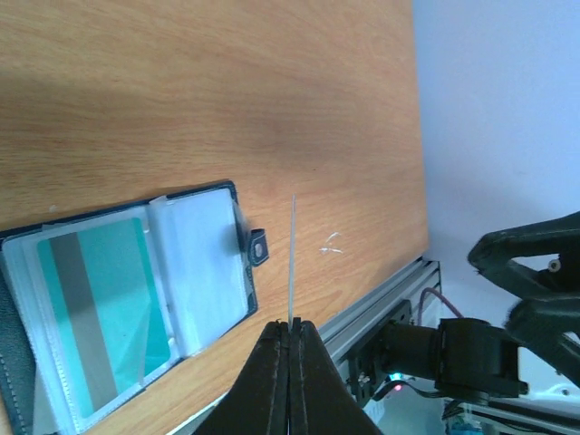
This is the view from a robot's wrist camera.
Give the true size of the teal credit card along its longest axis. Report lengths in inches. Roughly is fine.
close to 3 inches
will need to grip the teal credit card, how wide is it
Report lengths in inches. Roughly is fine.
Something like 2 inches.
